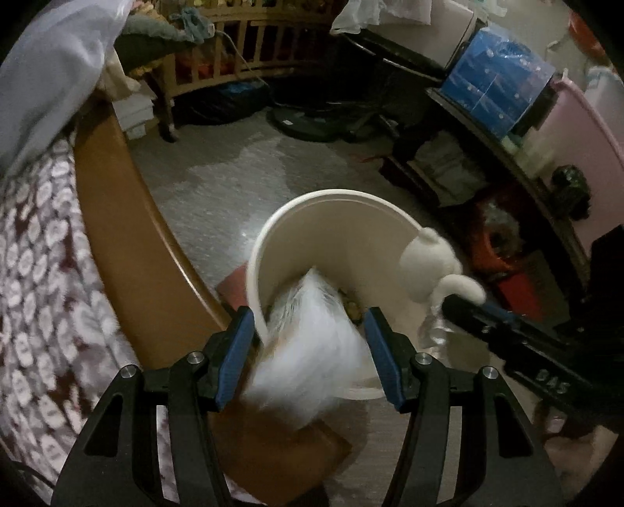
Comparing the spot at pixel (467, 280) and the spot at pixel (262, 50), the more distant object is the spot at pixel (262, 50).
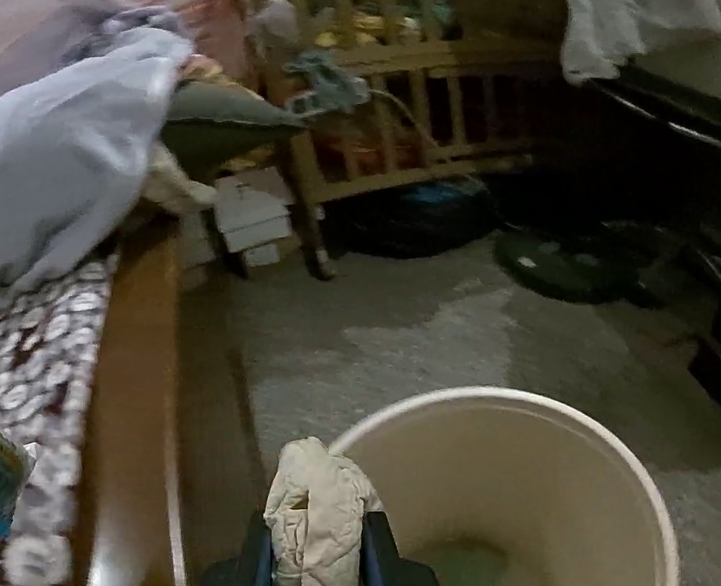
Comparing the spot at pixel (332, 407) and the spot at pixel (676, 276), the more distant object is the spot at pixel (676, 276).
